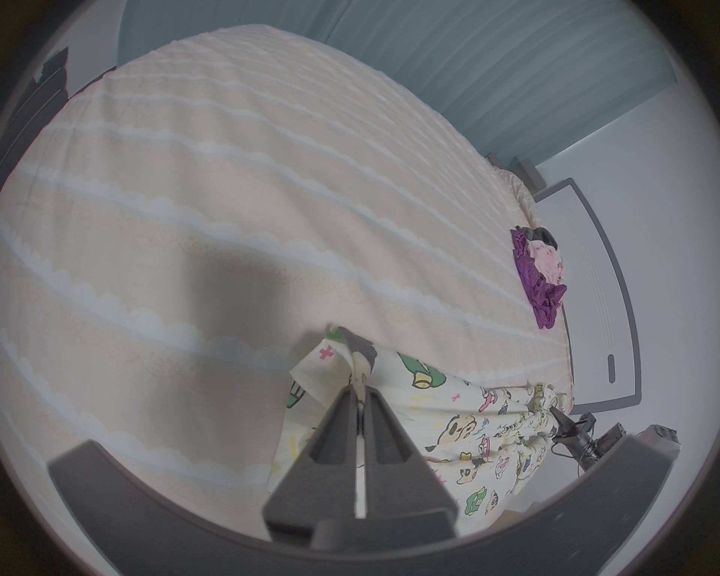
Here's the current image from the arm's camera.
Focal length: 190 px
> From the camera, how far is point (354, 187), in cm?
It's about 20.1 centimetres away.
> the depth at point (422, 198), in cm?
Point (422, 198) sits about 27.4 centimetres away.
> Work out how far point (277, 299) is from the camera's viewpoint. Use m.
Estimated at 0.126 metres.
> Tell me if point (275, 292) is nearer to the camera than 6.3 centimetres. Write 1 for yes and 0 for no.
0
